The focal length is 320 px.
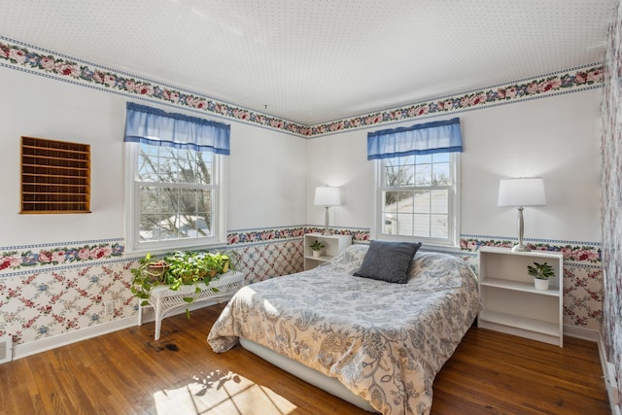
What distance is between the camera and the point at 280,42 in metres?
2.52

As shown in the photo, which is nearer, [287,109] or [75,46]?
[75,46]

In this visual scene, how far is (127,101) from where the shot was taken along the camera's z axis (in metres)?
3.16

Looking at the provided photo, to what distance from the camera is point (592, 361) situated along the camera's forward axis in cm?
252

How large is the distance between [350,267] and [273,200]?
1.57m

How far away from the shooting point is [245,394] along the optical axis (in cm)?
212

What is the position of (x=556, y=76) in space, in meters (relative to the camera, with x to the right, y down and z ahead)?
(2.33, -1.24, 3.04)

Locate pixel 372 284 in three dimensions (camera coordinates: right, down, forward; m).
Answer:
(0.59, 0.74, 3.08)

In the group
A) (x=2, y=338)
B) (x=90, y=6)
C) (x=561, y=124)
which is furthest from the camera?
(x=561, y=124)

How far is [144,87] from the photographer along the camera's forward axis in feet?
10.8

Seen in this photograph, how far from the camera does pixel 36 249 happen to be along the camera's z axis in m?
2.66

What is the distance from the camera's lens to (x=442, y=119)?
374 centimetres

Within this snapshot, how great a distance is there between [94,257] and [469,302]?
348cm

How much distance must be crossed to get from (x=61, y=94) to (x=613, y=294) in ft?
14.3

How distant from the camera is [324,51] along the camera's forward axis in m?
2.65

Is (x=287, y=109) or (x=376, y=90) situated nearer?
(x=376, y=90)

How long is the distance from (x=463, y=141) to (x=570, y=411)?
2.57 metres

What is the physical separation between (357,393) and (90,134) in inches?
120

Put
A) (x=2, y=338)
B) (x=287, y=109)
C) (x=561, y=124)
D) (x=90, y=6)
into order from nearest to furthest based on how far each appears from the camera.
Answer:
(x=90, y=6)
(x=2, y=338)
(x=561, y=124)
(x=287, y=109)

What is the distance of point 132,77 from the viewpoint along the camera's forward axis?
125 inches

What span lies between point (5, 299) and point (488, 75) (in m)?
4.64

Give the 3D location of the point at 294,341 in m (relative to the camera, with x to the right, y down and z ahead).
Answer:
(-0.11, 0.93, 2.21)

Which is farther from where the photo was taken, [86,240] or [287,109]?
[287,109]
